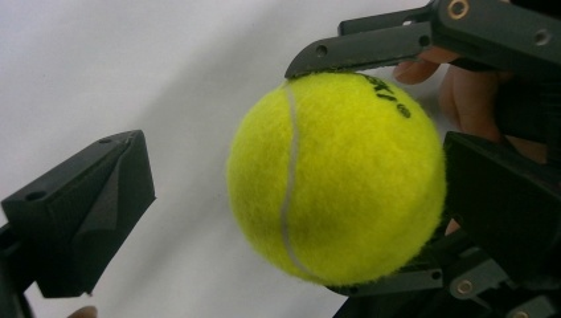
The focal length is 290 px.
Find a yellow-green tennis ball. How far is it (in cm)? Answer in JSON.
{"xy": [349, 221], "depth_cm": 7.4}
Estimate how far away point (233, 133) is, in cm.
16.4
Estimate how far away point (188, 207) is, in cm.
16.3
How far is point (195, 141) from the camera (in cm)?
15.8
